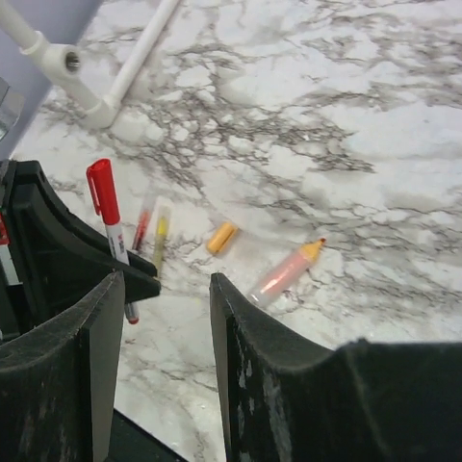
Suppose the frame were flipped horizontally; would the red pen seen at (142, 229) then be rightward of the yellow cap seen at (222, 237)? yes
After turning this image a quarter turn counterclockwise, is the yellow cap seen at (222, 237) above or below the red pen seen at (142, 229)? above
